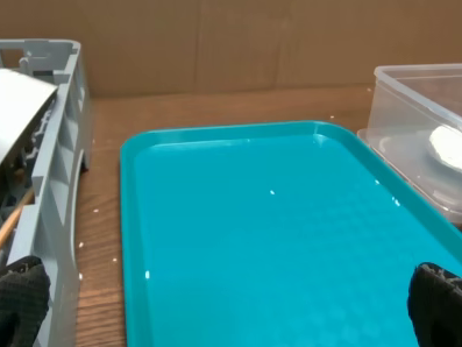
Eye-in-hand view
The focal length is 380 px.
| the teal plastic tray at (282,234) side-to-side offset from the jaws | Right: 1.9 inches |
| forward distance from the jaw tips along the approach axis to the teal plastic tray at (282,234) | 8.2 inches |
| the grey lattice plastic dish rack at (44,222) L/R of the gripper | Left |
| estimated depth of the grey lattice plastic dish rack at (44,222) | 8.9 inches |
